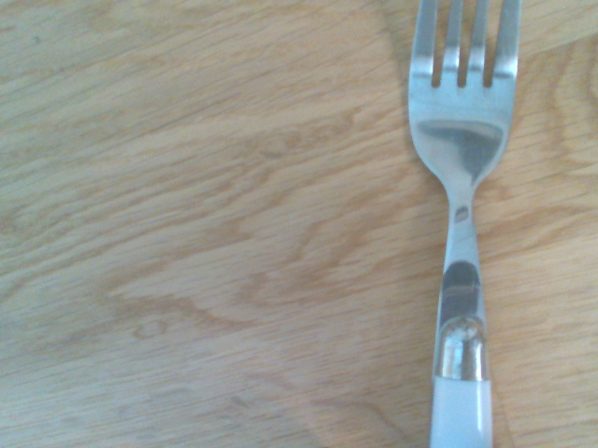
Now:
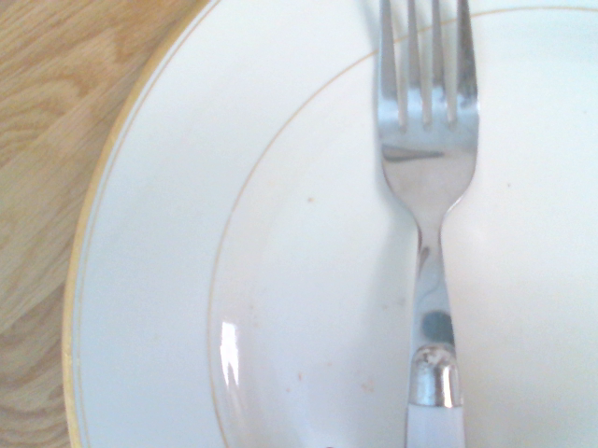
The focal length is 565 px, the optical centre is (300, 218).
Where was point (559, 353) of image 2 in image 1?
out of view
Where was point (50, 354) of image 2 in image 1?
out of view
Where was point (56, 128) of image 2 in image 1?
out of view
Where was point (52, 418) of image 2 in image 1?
out of view
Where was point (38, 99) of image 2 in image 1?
out of view
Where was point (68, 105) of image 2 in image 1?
out of view
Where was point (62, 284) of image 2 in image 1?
out of view
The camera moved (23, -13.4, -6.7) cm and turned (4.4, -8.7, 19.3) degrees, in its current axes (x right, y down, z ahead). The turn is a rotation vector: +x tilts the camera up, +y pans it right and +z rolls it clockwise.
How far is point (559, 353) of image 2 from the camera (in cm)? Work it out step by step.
Match in image 1: out of view, so can't triangulate
Depth by eye ≈ 16.0 cm
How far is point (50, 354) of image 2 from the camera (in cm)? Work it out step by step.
Match in image 1: out of view, so can't triangulate
Depth by eye ≈ 19.8 cm
